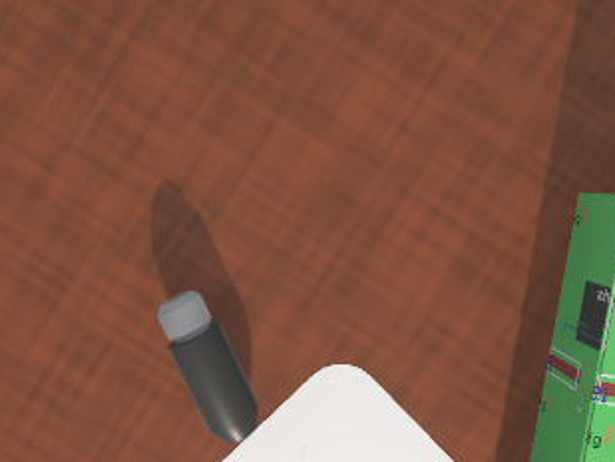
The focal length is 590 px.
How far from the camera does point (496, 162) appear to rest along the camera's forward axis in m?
0.22

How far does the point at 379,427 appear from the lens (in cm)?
22.2

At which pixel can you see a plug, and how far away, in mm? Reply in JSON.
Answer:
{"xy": [209, 367], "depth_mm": 196}

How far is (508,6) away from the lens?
0.696ft

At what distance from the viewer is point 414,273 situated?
0.716 feet

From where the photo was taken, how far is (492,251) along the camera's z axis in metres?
0.22

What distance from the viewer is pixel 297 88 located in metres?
0.21

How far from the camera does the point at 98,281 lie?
0.21 m

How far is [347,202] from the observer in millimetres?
214
